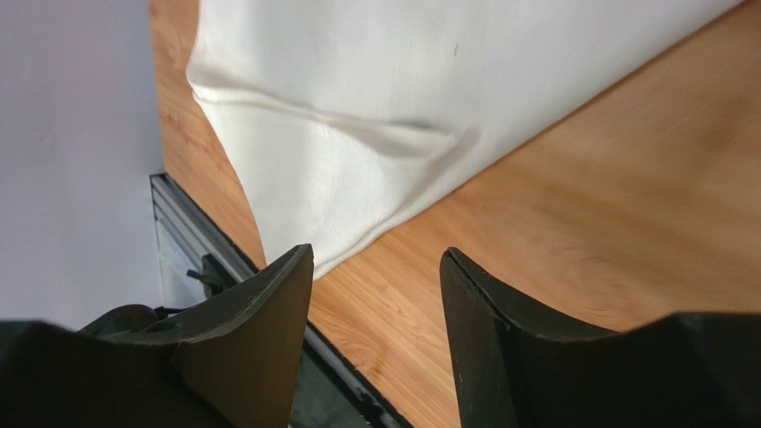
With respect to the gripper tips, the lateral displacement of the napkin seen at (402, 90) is 0.6 inches to the right.
